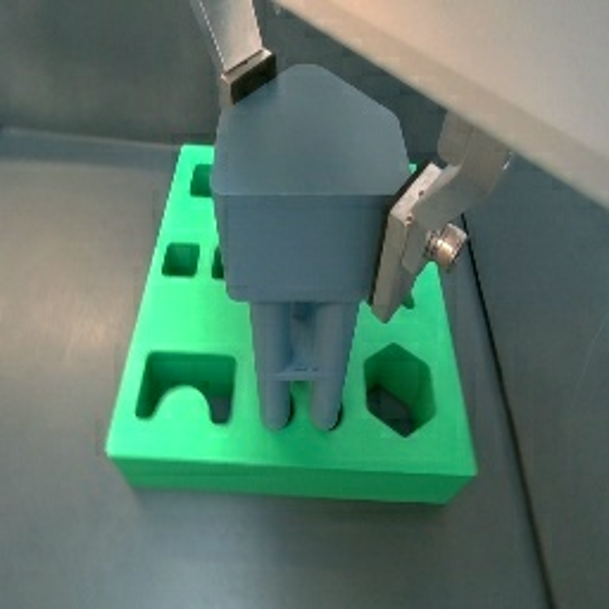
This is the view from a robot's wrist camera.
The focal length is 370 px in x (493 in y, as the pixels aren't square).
* **the spot at (x=384, y=239) z distance from camera:** 12.6 centimetres.
* **the spot at (x=20, y=536) z distance from camera:** 24.0 centimetres.
* **the spot at (x=255, y=498) z distance from camera:** 26.0 centimetres.
* **the spot at (x=55, y=253) z distance from camera:** 34.9 centimetres.
* **the spot at (x=446, y=481) z distance from camera:** 23.3 centimetres.
* **the spot at (x=101, y=336) z distance from camera:** 31.1 centimetres.
* **range to the spot at (x=274, y=586):** 23.6 centimetres.
* **point-to-point distance the spot at (x=55, y=253)–the spot at (x=101, y=336):** 9.3 centimetres.
